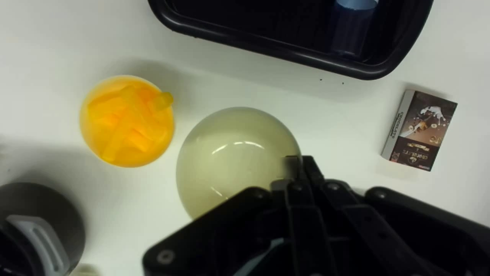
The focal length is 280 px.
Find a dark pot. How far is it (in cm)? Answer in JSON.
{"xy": [42, 214], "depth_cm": 25.1}
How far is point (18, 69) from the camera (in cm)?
26.8
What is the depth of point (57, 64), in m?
0.269
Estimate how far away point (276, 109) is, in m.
0.295
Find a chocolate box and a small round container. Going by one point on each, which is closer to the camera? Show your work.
Chocolate box: pixel (421, 130), depth: about 29.1 cm
Small round container: pixel (128, 124), depth: about 24.8 cm
Compare the depths: 24.8 < 29.1
Closer to the camera: small round container
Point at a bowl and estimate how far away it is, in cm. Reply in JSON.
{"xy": [237, 161], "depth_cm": 21.2}
